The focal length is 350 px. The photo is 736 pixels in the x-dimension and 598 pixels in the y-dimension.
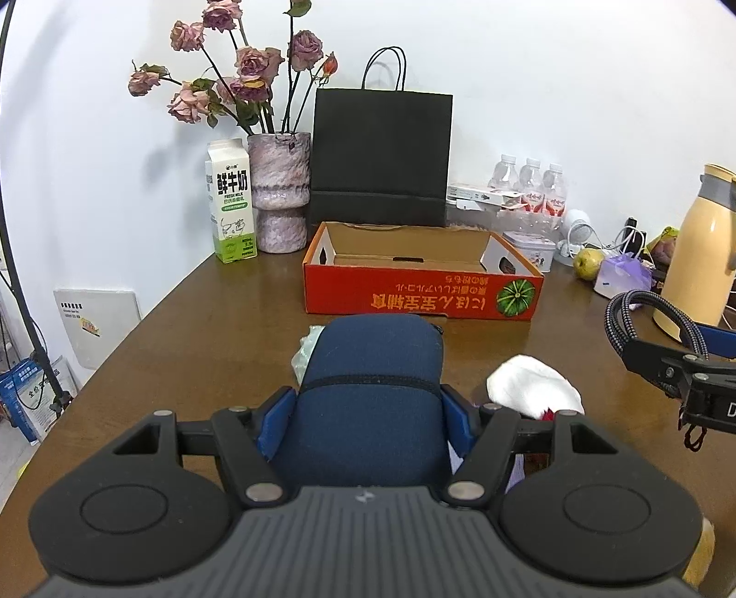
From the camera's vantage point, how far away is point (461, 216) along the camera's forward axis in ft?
2.144

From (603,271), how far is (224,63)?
0.914 metres

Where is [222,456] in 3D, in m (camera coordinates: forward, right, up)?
(0.071, -0.035, -0.037)

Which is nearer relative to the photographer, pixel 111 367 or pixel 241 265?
pixel 111 367

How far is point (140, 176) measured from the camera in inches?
27.80

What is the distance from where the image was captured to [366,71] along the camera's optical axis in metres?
0.603

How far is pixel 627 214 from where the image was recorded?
717 millimetres

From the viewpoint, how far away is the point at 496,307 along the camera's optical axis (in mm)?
455

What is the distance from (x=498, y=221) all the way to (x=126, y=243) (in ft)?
3.159

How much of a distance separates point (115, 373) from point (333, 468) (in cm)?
35.6

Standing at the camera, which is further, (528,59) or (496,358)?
(528,59)

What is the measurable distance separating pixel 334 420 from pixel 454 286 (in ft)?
1.143

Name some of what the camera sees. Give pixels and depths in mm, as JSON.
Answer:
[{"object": "milk carton", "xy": [231, 202], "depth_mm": 587}, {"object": "white cloth", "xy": [529, 382], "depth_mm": 298}, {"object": "open red cardboard box", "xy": [421, 294], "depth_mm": 445}, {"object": "navy blue zip pouch", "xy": [372, 387], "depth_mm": 130}]

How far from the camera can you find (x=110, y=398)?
0.282 metres

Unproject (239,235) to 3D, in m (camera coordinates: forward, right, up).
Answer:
(0.621, -0.246, 0.122)

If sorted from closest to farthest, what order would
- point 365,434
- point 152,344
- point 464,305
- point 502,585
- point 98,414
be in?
point 502,585, point 365,434, point 98,414, point 152,344, point 464,305

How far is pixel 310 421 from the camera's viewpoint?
122 mm

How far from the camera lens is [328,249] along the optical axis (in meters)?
0.601
